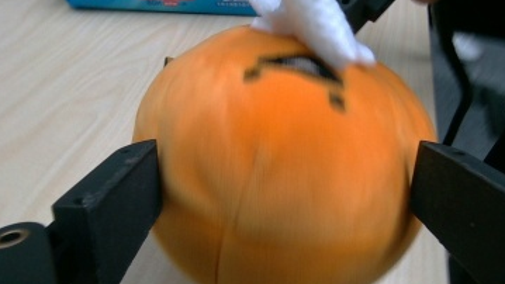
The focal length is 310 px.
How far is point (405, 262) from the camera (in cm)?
16.1
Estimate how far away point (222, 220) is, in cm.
7.7
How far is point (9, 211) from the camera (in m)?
0.16
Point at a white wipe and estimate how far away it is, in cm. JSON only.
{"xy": [312, 13], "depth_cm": 9.6}
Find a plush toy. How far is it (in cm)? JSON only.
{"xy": [277, 177], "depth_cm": 8.8}
